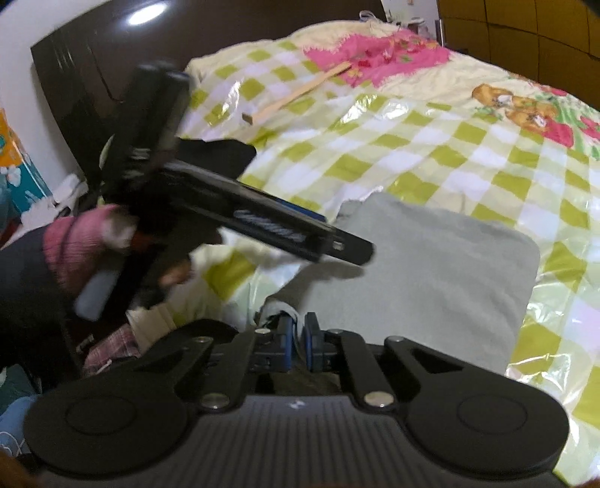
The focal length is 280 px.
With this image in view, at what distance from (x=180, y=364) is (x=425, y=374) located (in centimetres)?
6.8

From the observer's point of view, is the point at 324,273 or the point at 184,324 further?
the point at 184,324

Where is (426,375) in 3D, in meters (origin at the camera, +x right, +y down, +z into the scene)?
(0.034, 0.032, 0.061)

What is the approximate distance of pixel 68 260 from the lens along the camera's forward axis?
5.86 inches

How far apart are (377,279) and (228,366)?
6.69 inches

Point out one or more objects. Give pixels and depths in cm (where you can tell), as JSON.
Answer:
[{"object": "dark headboard", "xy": [75, 75]}, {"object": "pants", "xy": [431, 270], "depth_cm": 21.9}, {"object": "wooden stick", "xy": [296, 94]}, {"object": "pink sleeve", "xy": [75, 248], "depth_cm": 14.7}]

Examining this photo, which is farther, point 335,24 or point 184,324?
point 335,24

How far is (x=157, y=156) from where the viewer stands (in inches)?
5.12

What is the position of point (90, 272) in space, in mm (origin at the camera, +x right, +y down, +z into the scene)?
(-144, 14, 158)

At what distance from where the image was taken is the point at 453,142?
392 mm

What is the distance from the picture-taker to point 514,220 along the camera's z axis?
0.823ft

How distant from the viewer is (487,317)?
7.04 inches

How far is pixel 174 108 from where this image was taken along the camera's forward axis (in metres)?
0.123

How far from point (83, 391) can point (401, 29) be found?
1.498 metres

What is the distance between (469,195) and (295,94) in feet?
1.702

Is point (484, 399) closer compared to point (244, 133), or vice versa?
point (484, 399)

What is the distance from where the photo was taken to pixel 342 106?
50.9cm

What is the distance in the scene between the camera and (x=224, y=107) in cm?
61.2
